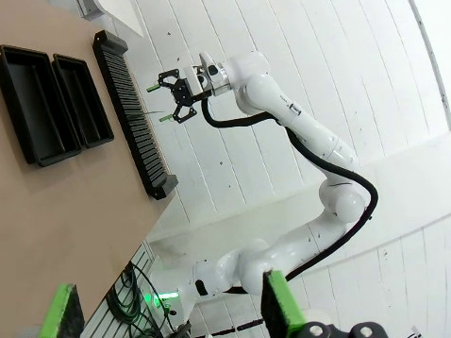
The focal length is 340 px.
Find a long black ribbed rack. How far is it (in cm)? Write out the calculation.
Pixel: (109, 46)
Edge pixels: (103, 31), (165, 197)
Span in the image = √((165 - 103)² + (197 - 31)²) = 177 px
True span ≈ 47.2 cm
Depth = focal length × true span / span in the image = 340 × 47.2 / 177 = 90.7 cm
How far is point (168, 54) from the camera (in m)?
2.022
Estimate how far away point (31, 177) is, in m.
0.454
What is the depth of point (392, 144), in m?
1.887
